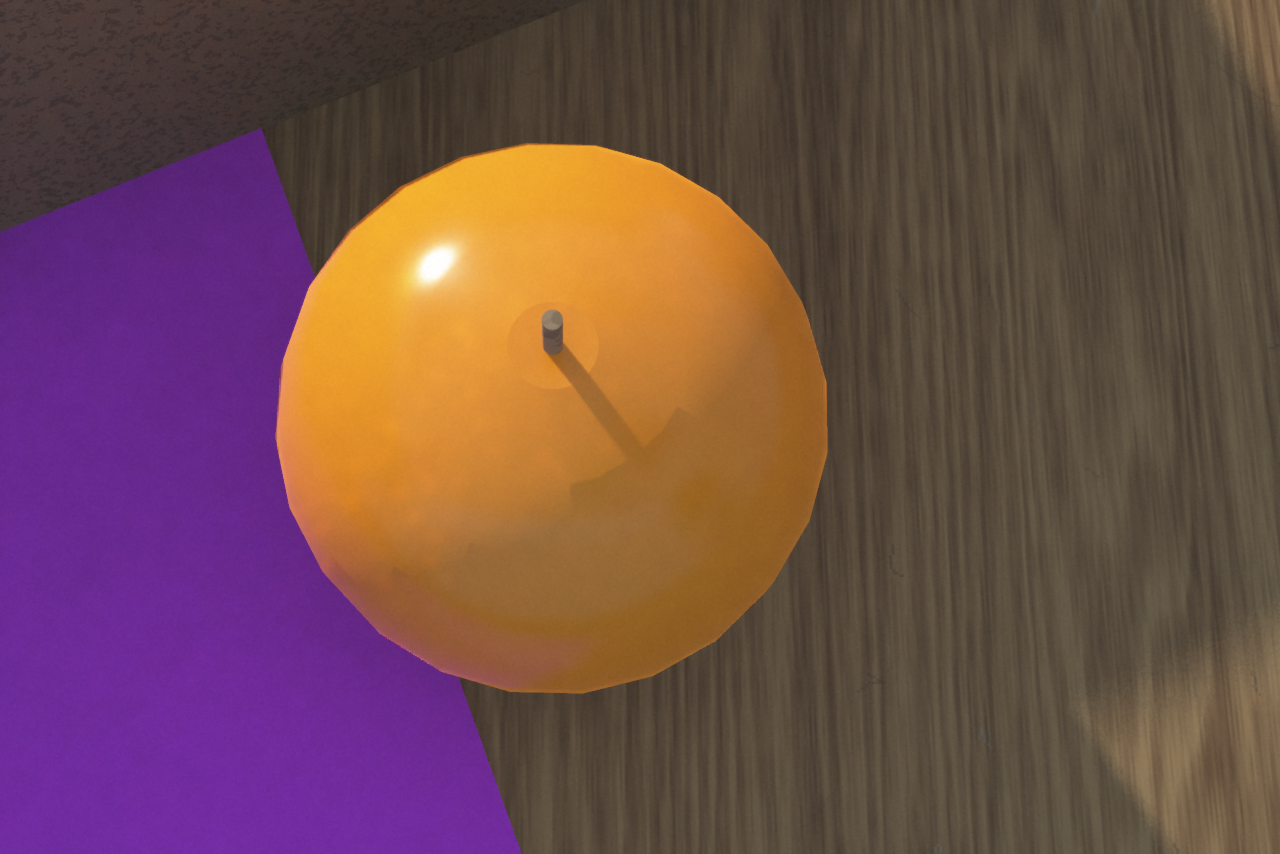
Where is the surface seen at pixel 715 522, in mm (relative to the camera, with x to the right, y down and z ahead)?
(10, 12, 206)

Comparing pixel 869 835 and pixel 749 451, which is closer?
pixel 749 451

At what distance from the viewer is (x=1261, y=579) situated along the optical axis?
27.1cm

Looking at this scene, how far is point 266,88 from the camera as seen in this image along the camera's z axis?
270 millimetres

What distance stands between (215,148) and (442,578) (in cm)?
11.3

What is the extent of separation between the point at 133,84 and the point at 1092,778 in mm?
186

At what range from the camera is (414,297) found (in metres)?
0.204

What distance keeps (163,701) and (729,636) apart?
91 millimetres

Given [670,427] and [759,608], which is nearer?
[670,427]

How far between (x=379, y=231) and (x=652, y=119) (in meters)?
0.085

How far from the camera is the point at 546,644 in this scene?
0.209 metres

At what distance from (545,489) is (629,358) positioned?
1.9cm

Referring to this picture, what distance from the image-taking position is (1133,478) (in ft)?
0.899

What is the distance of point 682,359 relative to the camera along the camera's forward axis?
20.2 cm

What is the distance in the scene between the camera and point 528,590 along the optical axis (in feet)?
0.665

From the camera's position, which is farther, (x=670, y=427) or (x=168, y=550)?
(x=168, y=550)

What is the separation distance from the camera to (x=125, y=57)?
0.798 ft

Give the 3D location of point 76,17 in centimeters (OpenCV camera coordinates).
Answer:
(-7.9, -5.7, 22.9)

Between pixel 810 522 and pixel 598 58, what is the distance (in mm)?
90

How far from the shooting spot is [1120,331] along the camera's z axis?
28.0 centimetres

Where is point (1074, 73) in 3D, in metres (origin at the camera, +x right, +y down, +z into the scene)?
(0.078, -0.063, 0.292)
